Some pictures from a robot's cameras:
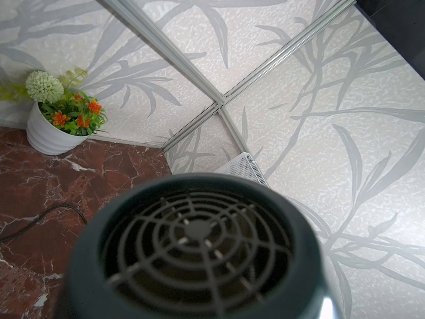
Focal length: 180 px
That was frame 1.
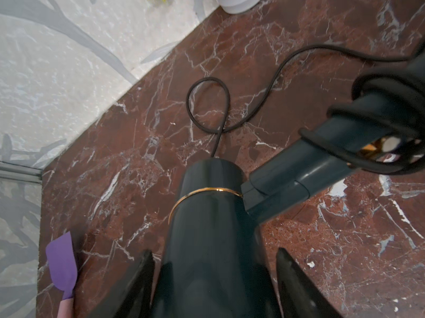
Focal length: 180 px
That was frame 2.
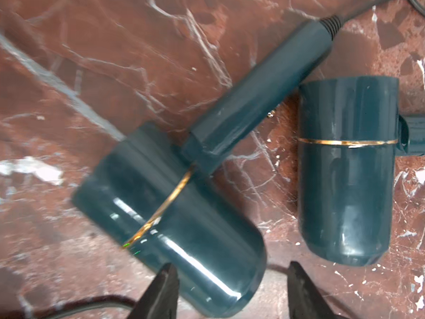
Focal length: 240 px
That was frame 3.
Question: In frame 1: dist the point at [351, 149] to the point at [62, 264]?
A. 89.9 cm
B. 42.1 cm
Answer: A. 89.9 cm

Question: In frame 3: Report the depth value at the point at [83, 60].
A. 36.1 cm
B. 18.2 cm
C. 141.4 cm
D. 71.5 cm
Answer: B. 18.2 cm

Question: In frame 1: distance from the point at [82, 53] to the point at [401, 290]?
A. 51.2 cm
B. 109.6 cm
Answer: B. 109.6 cm

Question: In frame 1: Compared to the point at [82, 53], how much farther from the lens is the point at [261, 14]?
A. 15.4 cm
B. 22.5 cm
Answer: A. 15.4 cm

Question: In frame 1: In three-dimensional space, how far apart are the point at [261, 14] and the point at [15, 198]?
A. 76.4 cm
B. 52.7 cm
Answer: A. 76.4 cm

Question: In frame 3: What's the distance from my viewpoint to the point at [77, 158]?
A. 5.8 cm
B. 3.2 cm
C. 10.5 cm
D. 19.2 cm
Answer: D. 19.2 cm

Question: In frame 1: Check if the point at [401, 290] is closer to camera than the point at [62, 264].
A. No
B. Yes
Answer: A. No

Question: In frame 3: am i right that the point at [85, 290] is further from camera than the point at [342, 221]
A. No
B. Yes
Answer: B. Yes

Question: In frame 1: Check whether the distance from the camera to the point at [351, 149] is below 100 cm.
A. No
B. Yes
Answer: B. Yes

